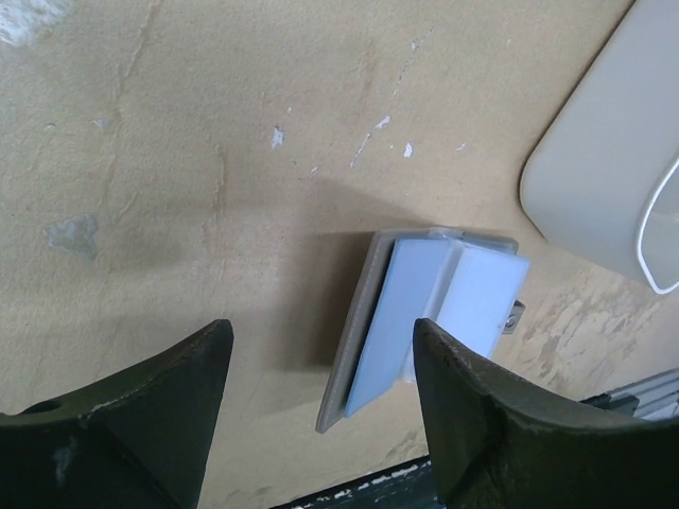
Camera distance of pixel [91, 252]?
I'd estimate 15.4 cm.
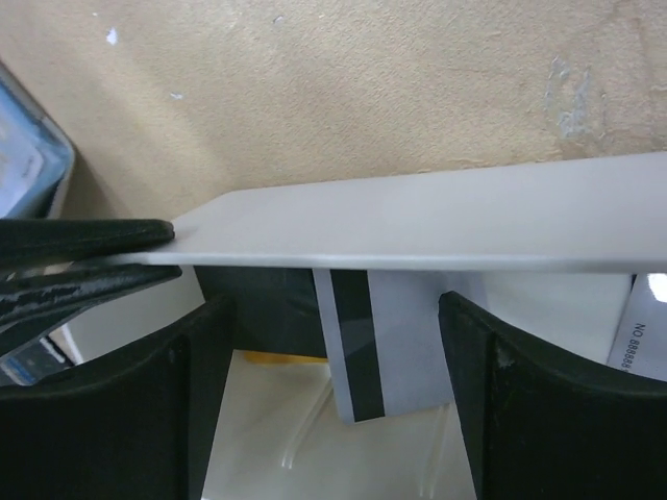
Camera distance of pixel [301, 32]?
I'd estimate 14.5 cm.
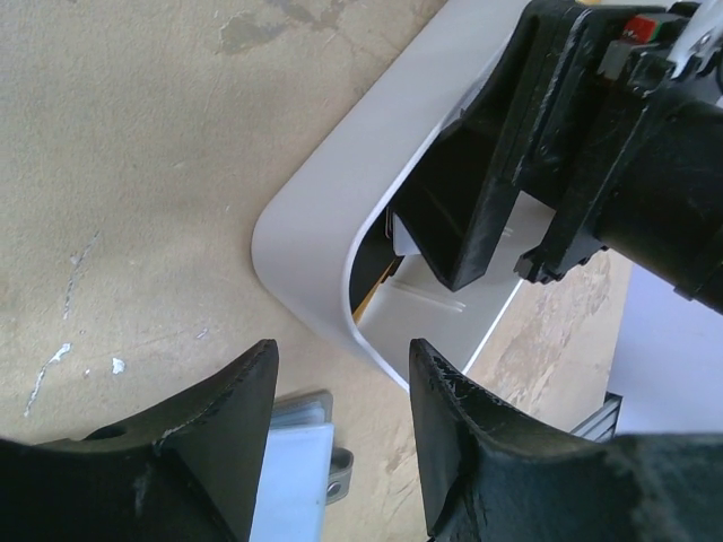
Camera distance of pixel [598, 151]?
I'd estimate 13.7 cm.
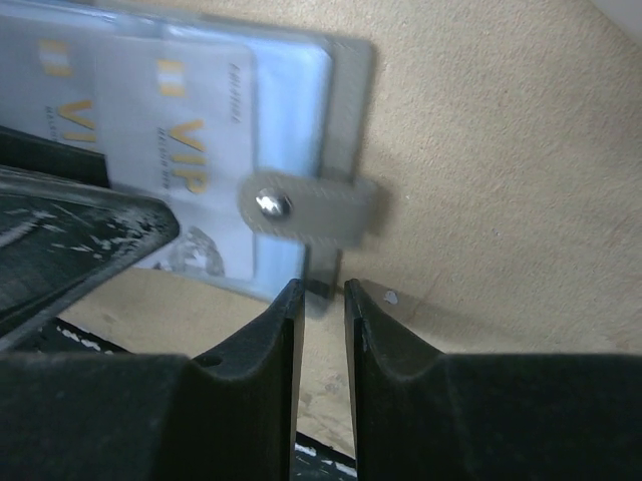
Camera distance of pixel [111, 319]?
I'd estimate 21.9 cm.
